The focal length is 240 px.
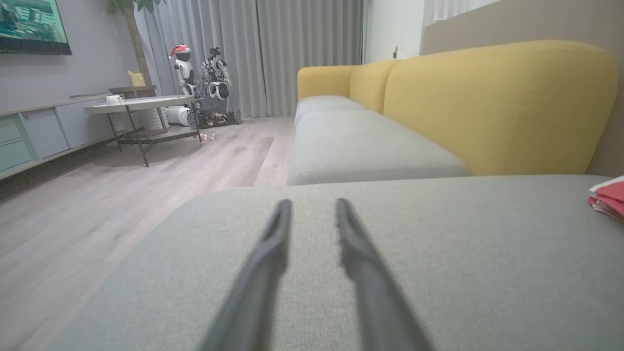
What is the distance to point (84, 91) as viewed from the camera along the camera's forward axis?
7.123 ft

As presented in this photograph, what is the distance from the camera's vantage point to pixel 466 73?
0.80 m

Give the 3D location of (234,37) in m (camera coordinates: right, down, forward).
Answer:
(-1.081, -2.073, 3.281)

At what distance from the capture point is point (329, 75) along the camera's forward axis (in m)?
2.71

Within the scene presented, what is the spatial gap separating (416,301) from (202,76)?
12.134ft

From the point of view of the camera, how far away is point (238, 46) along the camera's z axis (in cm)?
332.6

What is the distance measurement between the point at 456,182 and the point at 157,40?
13.833 feet

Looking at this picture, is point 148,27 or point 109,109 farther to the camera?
point 148,27

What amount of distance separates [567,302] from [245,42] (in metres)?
3.93

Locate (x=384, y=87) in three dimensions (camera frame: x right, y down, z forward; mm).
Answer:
(504, -683, 1649)

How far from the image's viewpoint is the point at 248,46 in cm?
333.0

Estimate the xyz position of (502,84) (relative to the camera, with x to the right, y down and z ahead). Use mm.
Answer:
(530, -282, 641)

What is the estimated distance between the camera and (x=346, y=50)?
341.1 centimetres

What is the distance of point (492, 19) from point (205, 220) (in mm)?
1456

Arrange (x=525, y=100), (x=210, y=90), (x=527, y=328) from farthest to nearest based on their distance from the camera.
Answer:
(x=210, y=90)
(x=525, y=100)
(x=527, y=328)

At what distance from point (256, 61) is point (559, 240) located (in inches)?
149.54

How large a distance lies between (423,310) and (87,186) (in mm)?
1993

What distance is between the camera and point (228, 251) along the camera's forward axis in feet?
1.09

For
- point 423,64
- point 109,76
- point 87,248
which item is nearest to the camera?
point 87,248

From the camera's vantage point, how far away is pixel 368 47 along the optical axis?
3.00 metres

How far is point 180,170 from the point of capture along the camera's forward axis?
1.69m

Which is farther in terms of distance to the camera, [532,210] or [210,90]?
[210,90]

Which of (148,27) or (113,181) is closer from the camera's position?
(113,181)
